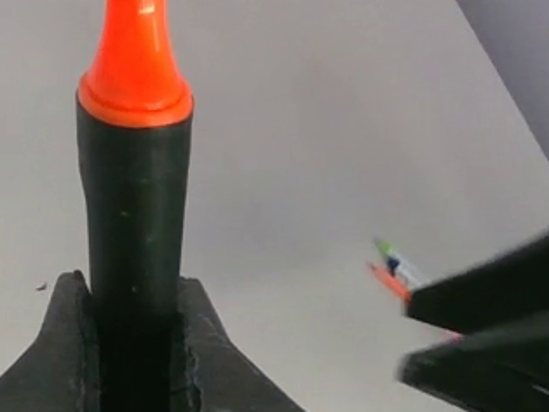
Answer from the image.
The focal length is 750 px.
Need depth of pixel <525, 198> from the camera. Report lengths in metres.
Approximately 0.840 metres.
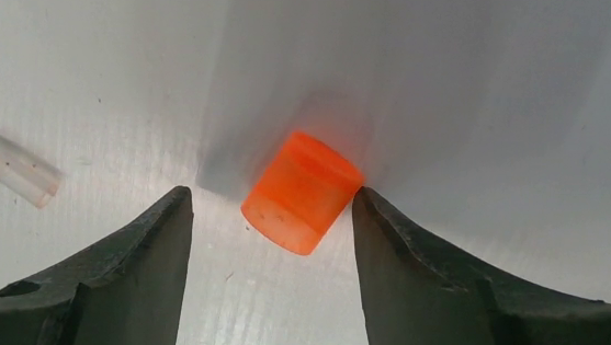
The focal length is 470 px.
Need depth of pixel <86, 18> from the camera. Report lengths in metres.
Approximately 0.140 metres.
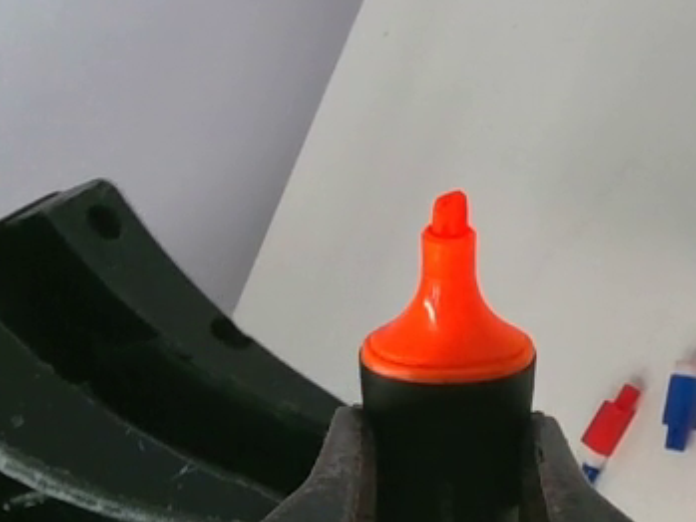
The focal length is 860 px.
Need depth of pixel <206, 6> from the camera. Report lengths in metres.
Approximately 0.702 metres.
